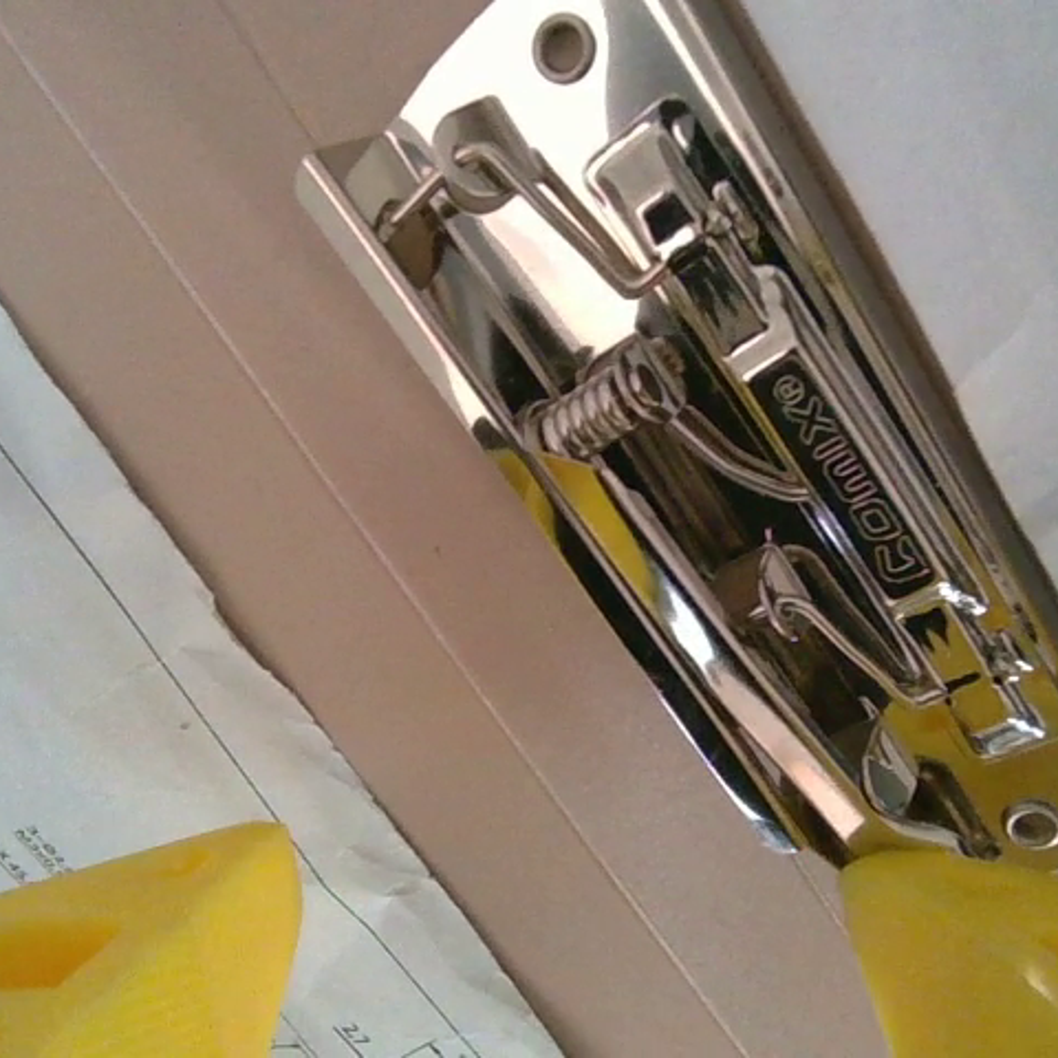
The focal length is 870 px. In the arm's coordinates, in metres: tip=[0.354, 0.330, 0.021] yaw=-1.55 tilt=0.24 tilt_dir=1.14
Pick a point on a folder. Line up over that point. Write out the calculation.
Folder: at (318, 508)
Going straight down, the gripper lands at: (599, 827)
Gap right in the picture ≈ -0.031 m
Gap up in the picture ≈ 0.038 m
Picture right, in the arm's axes = (cos(yaw), sin(yaw)) = (cos(-1.55), sin(-1.55)) = (0.021, -1.000)
Picture up, in the arm's axes = (-sin(yaw), cos(yaw)) = (1.000, 0.021)
Move = gap right × picture right + gap up × picture up = -0.031 × (0.021, -1.000) + 0.038 × (1.000, 0.021) = (0.037, 0.032) m
Goal = tip + move = (0.354, 0.330) + (0.037, 0.032) = (0.391, 0.362) m
Length of the move = √(0.037² + 0.032²) = 0.049 m
Lined up already (within 0.02 m)? 0.049 ≥ 0.02, so no
